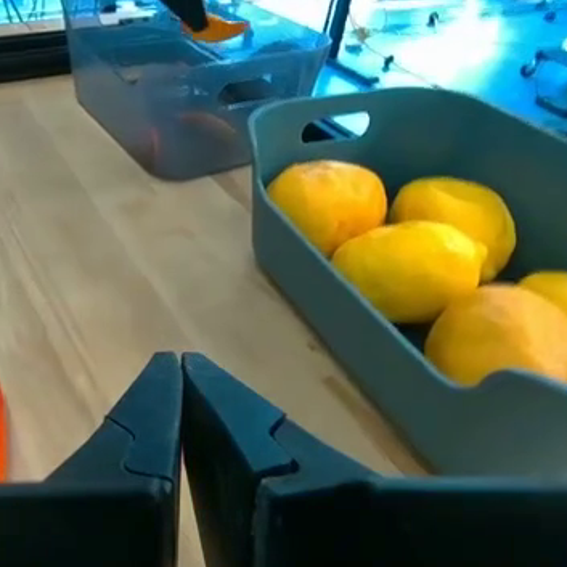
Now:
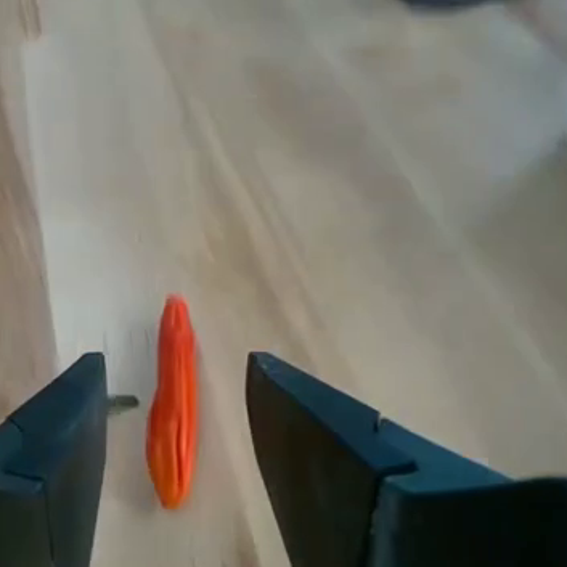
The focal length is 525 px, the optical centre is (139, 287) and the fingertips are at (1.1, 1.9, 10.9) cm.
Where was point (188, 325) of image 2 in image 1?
out of view
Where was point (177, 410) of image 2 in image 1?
out of view
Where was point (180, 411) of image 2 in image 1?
out of view
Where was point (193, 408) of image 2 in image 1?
[2, 446]
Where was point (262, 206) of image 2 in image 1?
[57, 312]
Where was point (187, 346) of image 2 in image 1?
out of view
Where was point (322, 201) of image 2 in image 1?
[99, 307]
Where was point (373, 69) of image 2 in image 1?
[134, 219]
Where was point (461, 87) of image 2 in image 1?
[191, 231]
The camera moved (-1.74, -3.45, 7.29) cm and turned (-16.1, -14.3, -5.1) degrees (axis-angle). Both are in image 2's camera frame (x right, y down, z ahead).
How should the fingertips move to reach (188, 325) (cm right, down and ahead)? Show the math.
Match in image 1: out of view, so can't triangulate
Depth ≈ 15.8 cm
Right of the camera = (x - centre x) · depth / focal length = (188 - 139) · 15.8 / 525 = 1.5 cm
Down from the camera = (y - centre y) · depth / focal length = (325 - 287) · 15.8 / 525 = 1.1 cm
Offset = (right, down, depth) - fingertips = (1.5, 1.1, 15.8) - (1.1, 1.9, 10.9) = (0.4, -0.8, 4.9) cm
Is that point where the fingertips would close? no
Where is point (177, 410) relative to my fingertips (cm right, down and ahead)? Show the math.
Match in image 1: out of view, so can't triangulate
Depth ≈ 14.2 cm
Right of the camera = (x - centre x) · depth / focal length = (177 - 139) · 14.2 / 525 = 1.0 cm
Down from the camera = (y - centre y) · depth / focal length = (410 - 287) · 14.2 / 525 = 3.3 cm
Offset = (right, down, depth) - fingertips = (1.0, 3.3, 14.2) - (1.1, 1.9, 10.9) = (-0.1, 1.4, 3.3) cm
Is that point where the fingertips would close? no
